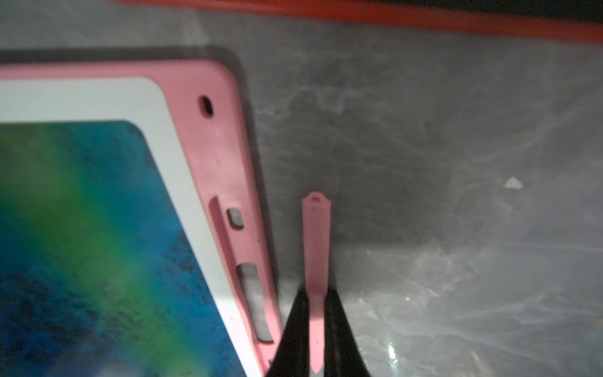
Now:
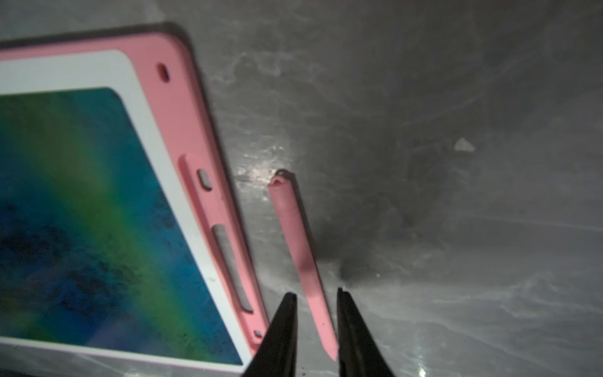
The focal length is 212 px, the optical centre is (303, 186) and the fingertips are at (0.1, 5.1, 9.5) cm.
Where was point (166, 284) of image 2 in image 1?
[173, 327]
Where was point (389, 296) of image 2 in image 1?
[414, 316]
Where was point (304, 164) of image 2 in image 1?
[352, 200]
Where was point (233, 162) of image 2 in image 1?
[272, 199]
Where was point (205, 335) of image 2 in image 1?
[214, 370]
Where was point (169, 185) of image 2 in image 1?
[193, 227]
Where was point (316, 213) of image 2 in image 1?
[356, 246]
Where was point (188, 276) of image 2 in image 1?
[203, 317]
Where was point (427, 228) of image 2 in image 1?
[463, 256]
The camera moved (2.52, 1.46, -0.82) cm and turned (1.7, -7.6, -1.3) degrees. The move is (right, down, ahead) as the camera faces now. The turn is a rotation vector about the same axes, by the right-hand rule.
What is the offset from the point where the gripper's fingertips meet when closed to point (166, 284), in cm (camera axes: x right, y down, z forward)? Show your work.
In image 1: (173, 327)
Lens distortion: small
Without the rotation = (173, 327) rotated by (-1.7, 7.6, 1.3) degrees = (204, 323)
Parallax in y = 323 - 284 = 39 px
Pixels from centre = 323 - 186 = 137 px
Depth = (focal length * move down - pixels from centre * move ahead) / parallax = (212 * 1.46 - 137 * (-0.82)) / 39 = (309.52 - (-112.34)) / 39 = 421.86 / 39 = 10.8 cm
Right of the camera ~ -7.0 cm
Down from the camera ~ 4.7 cm
From the fingertips = (right, down, depth) - fingertips = (-7.0, 4.7, 10.8) - (0.1, 5.1, 9.5) = (-7.1, -0.4, 1.3) cm
Between the fingers? no
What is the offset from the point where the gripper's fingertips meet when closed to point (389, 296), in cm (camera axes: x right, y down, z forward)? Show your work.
In image 1: (414, 316)
Lens distortion: small
Without the rotation = (414, 316) rotated by (-1.7, 7.6, 1.3) degrees = (452, 340)
Parallax in x = 452 - 389 = 63 px
Pixels from centre = 452 - 303 = 149 px
Depth = (focal length * move right - pixels from centre * move ahead) / parallax = (212 * 2.52 - 149 * (-0.82)) / 63 = (534.24 - (-122.18)) / 63 = 656.42 / 63 = 10.4 cm
Right of the camera ~ 4.2 cm
Down from the camera ~ 5.0 cm
From the fingertips = (right, down, depth) - fingertips = (4.2, 5.0, 10.4) - (0.1, 5.1, 9.5) = (4.1, -0.1, 0.9) cm
Between the fingers? maybe
